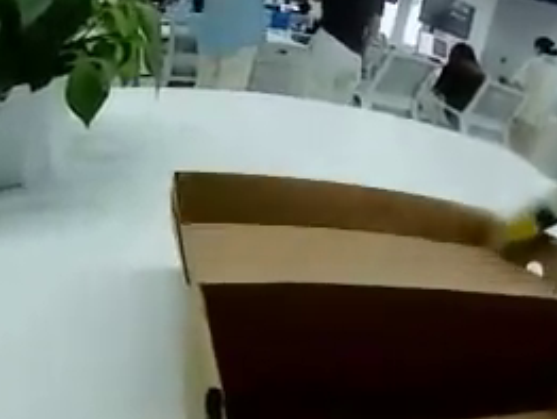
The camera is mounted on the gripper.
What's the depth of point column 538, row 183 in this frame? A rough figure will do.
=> Depth: 97 cm.
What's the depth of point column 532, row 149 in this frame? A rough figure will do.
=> Depth: 329 cm.
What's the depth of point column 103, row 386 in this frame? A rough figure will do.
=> Depth: 24 cm.
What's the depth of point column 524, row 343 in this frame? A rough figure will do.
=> Depth: 26 cm.
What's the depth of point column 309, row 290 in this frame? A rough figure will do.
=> Depth: 21 cm.
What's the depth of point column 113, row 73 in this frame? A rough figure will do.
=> Depth: 45 cm.
